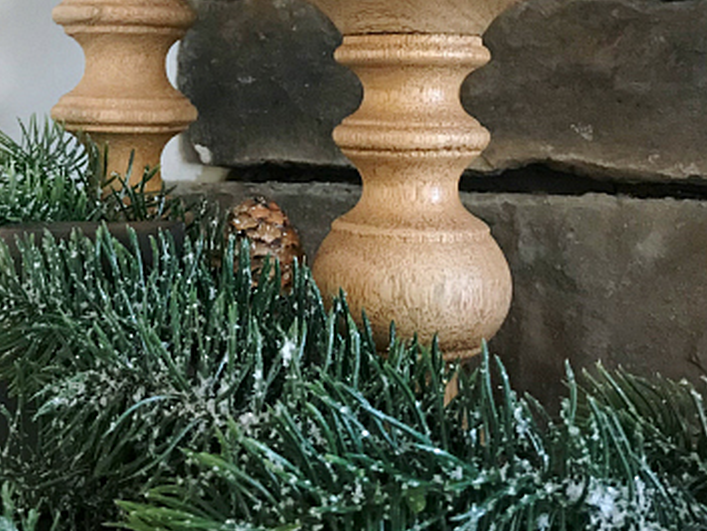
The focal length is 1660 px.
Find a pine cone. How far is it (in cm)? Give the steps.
Location: (266, 236)
Edges: (242, 204), (292, 282)
Size in pixels = sqrt((292 - 242)^2 + (282 - 204)^2) = 93 px
Real size: about 3.3 cm
Depth = focal length * real size / size in pixels = 1660 * 3.3 / 93 = 58.9 cm
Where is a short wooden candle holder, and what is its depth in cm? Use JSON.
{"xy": [414, 123], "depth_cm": 53.9}
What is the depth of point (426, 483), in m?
0.436
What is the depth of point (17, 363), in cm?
50.5
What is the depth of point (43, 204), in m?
0.566
